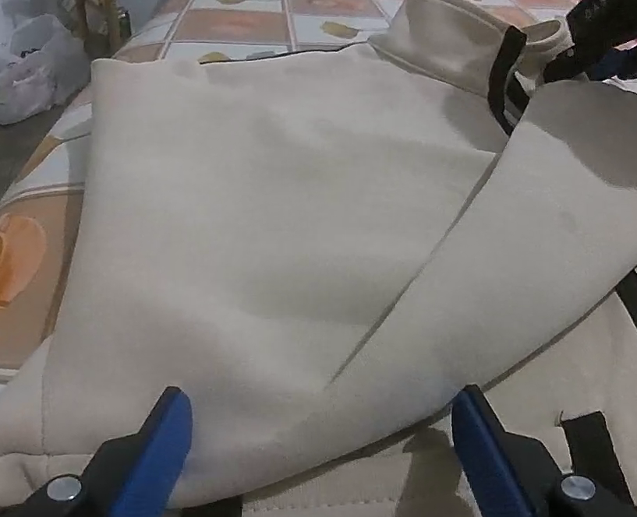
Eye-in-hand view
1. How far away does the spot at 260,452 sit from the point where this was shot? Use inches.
4.4
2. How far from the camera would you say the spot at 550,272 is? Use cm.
14.8
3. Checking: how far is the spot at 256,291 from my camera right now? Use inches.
5.8
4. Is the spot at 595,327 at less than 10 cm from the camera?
nope
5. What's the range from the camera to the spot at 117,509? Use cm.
6.9
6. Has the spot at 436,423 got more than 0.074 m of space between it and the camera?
yep
